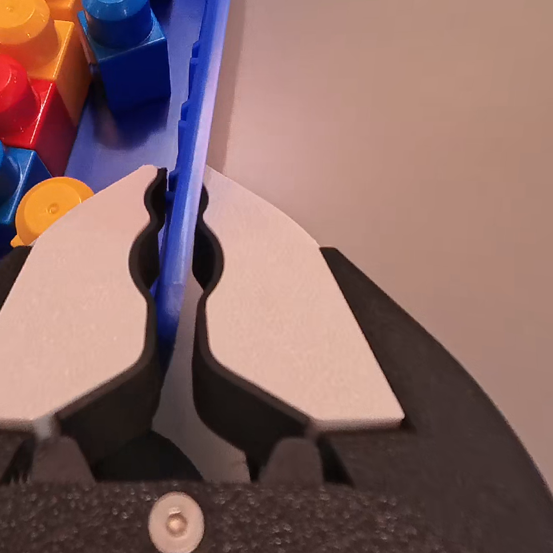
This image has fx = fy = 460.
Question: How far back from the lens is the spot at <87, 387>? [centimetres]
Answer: ~6.6 centimetres

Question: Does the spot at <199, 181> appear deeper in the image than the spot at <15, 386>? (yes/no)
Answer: yes

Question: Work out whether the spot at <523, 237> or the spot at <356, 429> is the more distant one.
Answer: the spot at <523, 237>

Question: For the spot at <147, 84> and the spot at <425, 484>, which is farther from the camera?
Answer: the spot at <147, 84>

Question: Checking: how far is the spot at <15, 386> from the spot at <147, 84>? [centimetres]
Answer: ~16.0 centimetres

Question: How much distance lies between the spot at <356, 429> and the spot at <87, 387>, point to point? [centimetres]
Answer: ~3.8 centimetres

